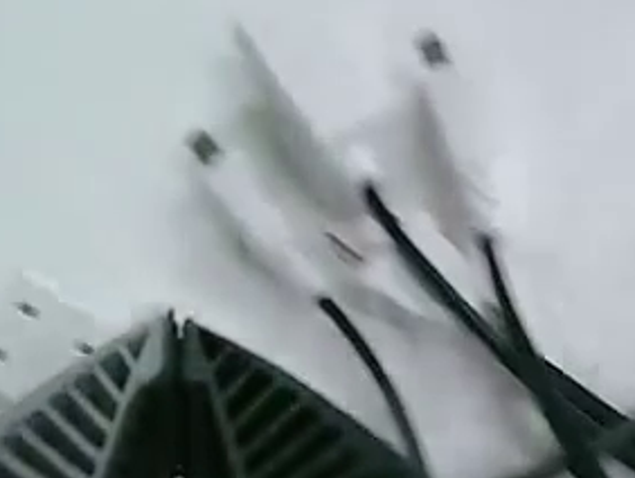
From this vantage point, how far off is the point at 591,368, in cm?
Close to 20.4 cm.
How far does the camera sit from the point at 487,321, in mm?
It's 212 mm away.
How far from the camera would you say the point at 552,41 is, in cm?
That's 24.3 cm.
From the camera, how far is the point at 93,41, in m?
Estimated at 0.281 m.
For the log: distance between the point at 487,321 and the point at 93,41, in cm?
I'd say 13.9 cm.
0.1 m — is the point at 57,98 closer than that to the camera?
no
